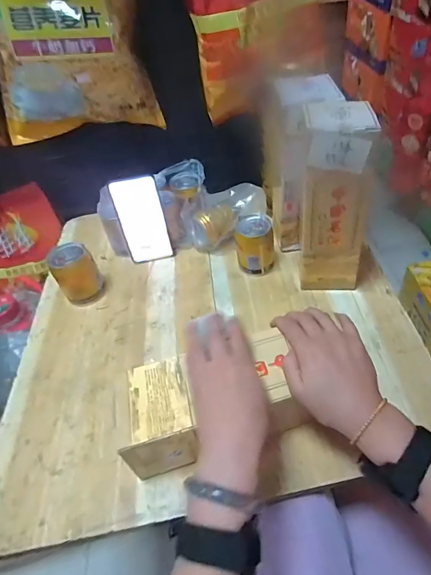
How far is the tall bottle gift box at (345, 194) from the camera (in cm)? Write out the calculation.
Edge pixels: (343, 99), (336, 290)
True span across the line of sight ≈ 28.1 cm
Apparent span = √((343 − 336)² + (290 − 99)²) = 191 px
Focal length ≈ 380 px
Distance = focal length × true span ÷ apparent span = 380 × 28.1 ÷ 191 = 55.9 cm
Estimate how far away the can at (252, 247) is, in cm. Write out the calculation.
Edge pixels: (252, 214), (257, 274)
True span across the line of sight ≈ 10.4 cm
Apparent span = √((257 − 252)² + (274 − 214)²) = 60 px
Distance = focal length × true span ÷ apparent span = 380 × 10.4 ÷ 60 = 65.9 cm
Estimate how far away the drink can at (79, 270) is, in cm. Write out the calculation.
Edge pixels: (58, 245), (94, 301)
True span across the line of sight ≈ 11.0 cm
Apparent span = √((94 − 58)² + (301 − 245)²) = 67 px
Distance = focal length × true span ÷ apparent span = 380 × 11.0 ÷ 67 = 62.4 cm
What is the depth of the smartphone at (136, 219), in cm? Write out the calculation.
Edge pixels: (130, 179), (152, 261)
True span across the line of sight ≈ 15.0 cm
Apparent span = √((152 − 130)² + (261 − 179)²) = 85 px
Distance = focal length × true span ÷ apparent span = 380 × 15.0 ÷ 85 = 67.1 cm
